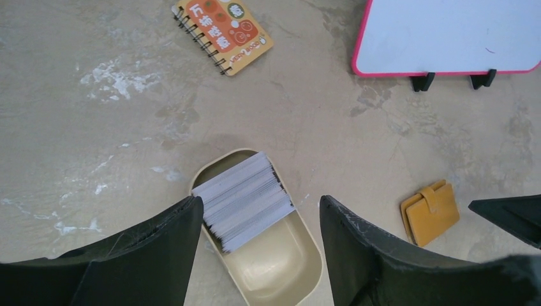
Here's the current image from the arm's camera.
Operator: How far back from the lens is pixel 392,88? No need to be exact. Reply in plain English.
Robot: In this image, the depth of pixel 392,88 is roughly 17 in.
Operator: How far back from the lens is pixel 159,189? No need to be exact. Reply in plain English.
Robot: In this image, the depth of pixel 159,189 is roughly 12 in.
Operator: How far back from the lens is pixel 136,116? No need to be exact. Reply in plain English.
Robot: In this image, the depth of pixel 136,116 is roughly 12 in.
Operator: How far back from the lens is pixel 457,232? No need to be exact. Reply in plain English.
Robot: In this image, the depth of pixel 457,232 is roughly 19 in.
